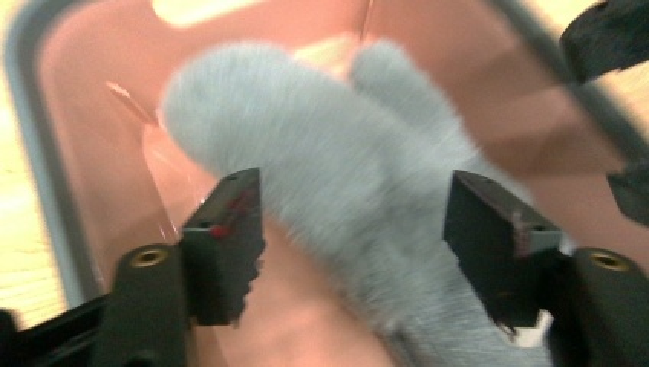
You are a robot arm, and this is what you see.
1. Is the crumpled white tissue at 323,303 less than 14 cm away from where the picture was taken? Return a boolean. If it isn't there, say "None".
None
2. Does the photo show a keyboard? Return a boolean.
false
3. Where in the image can you see the grey furry mitten? If it isn't there, say "None".
337,167
